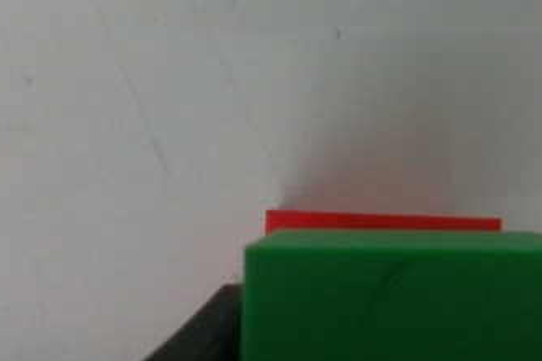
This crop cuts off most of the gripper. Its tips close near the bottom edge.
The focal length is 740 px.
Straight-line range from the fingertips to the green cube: 0.02 metres.
